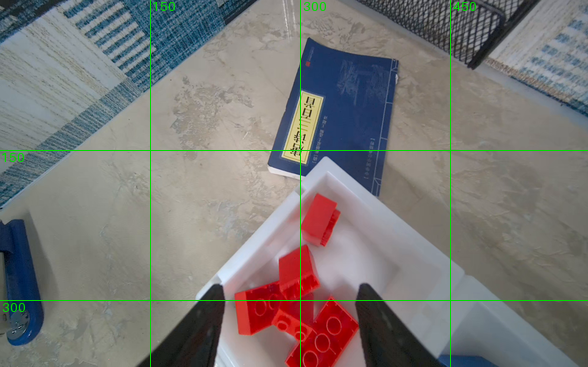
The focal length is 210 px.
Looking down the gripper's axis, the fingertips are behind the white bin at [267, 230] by 68mm.
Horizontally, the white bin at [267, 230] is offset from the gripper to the left.
